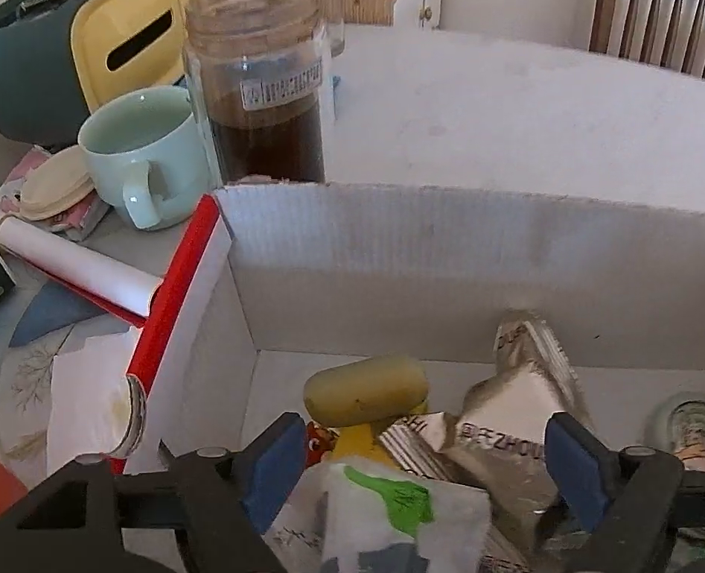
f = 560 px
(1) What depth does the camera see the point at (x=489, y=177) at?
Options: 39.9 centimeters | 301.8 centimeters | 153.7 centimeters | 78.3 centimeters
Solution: 39.9 centimeters
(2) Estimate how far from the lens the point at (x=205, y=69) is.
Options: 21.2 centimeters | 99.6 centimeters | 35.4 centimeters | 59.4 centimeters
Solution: 21.2 centimeters
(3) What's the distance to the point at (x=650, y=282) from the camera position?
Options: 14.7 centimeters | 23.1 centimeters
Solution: 23.1 centimeters
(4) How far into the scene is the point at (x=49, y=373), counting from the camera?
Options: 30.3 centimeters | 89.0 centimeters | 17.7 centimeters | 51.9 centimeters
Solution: 30.3 centimeters
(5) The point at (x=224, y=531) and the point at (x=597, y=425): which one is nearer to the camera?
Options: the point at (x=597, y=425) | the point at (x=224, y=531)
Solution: the point at (x=224, y=531)
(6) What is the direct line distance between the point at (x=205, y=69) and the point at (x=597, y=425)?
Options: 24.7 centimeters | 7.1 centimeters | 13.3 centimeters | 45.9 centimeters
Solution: 24.7 centimeters
